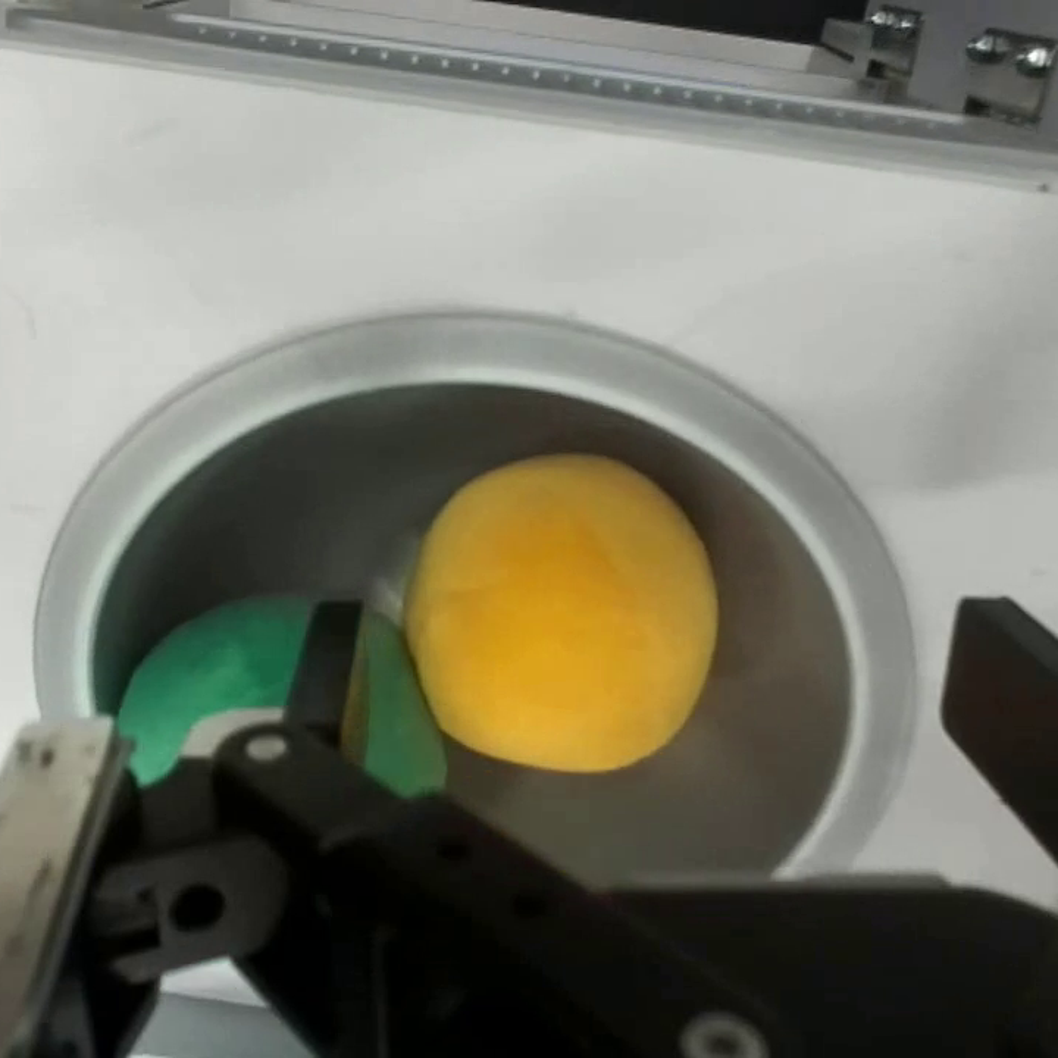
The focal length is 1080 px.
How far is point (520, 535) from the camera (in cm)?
18.7
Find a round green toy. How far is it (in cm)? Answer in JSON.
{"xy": [219, 666], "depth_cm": 19.5}
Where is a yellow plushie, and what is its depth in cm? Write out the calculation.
Pixel: (560, 597)
Edge pixels: (413, 581), (713, 641)
Apparent size = √((713 − 413)² + (641 − 581)²) = 306 px
Actual size ≈ 5.6 cm
Depth = focal length × actual size / apparent size = 1080 × 5.6 / 306 = 19.8 cm
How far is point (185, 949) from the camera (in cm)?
11.5
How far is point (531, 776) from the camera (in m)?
0.223
